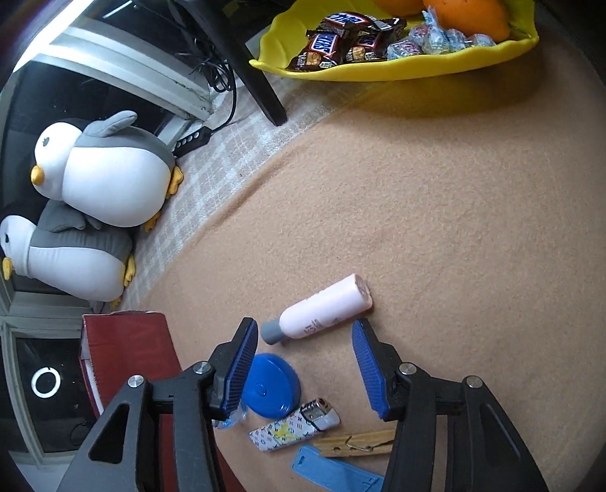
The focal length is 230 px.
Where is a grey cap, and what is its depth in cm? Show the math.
Pixel: (273, 332)
Edge pixels: (267, 321), (276, 343)
Apparent size = √((276 − 267)² + (343 − 321)²) = 24 px
Real size ≈ 1.5 cm
Depth = focal length × real size ÷ apparent size = 230 × 1.5 ÷ 24 = 14.4 cm
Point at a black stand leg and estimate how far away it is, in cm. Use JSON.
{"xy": [258, 76], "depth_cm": 13.6}
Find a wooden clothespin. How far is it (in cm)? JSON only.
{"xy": [356, 445], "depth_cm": 10.9}
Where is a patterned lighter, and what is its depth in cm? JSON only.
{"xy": [295, 426], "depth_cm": 13.0}
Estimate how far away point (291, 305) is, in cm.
15.2
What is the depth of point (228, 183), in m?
0.196
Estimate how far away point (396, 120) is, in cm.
12.5
